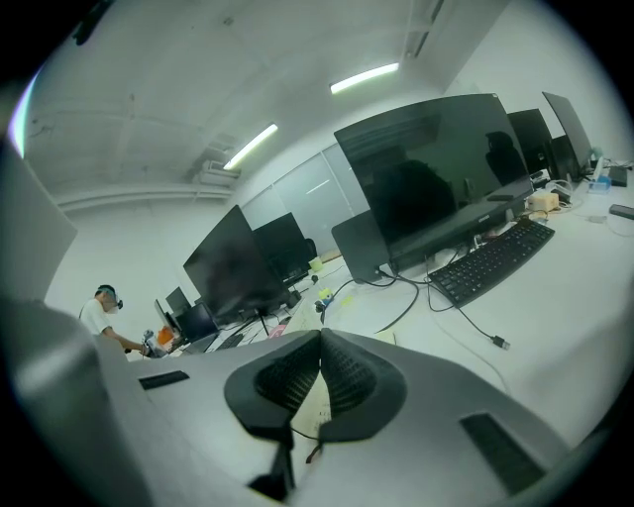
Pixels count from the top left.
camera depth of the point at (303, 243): 43.1 inches.
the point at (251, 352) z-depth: 2.6 inches.
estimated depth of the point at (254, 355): 2.5 inches.
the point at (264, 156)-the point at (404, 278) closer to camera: The point at (404, 278).
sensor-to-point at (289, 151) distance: 117.3 inches.
